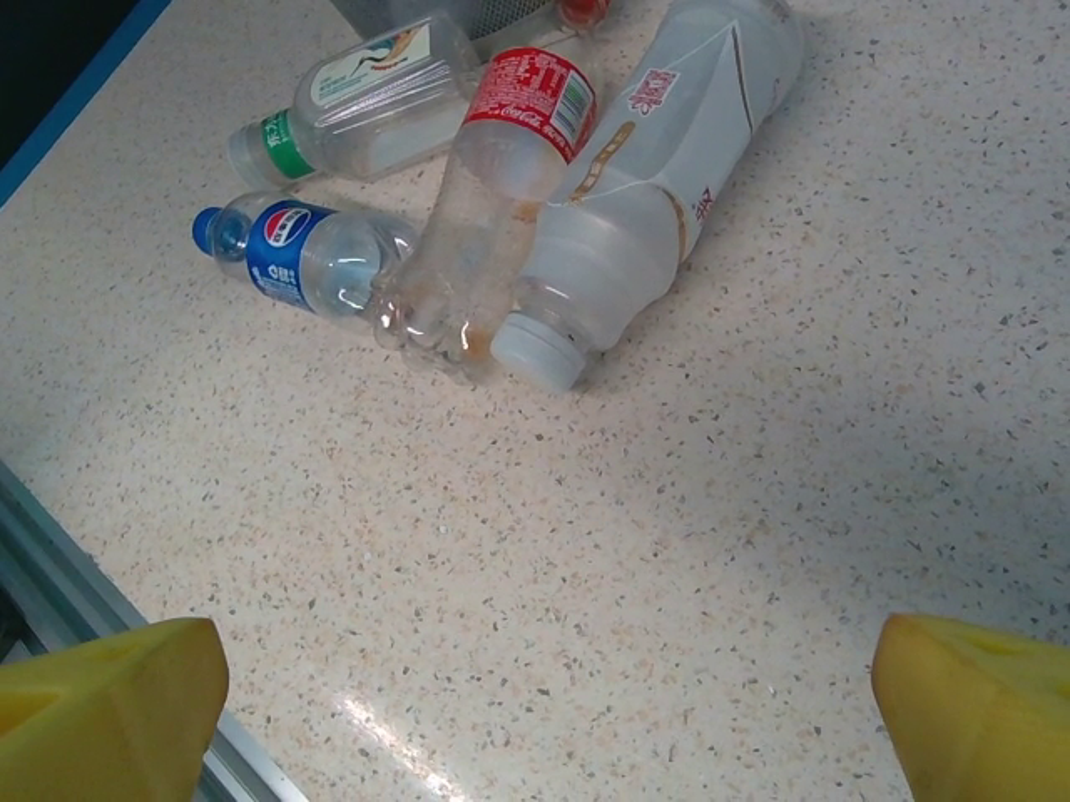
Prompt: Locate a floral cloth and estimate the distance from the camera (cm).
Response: Not found

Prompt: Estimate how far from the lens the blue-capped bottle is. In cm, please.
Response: Around 32.2 cm

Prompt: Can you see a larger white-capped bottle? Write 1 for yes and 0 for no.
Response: 1

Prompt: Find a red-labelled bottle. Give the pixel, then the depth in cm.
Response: 502,167, 31.5 cm

